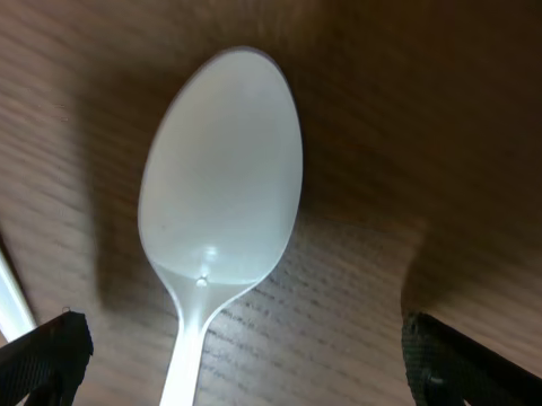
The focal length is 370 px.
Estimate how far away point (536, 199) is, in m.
0.09
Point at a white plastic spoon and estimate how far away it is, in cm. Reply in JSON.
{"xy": [221, 186], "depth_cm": 8.9}
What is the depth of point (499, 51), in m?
0.07
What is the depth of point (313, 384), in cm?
11.3
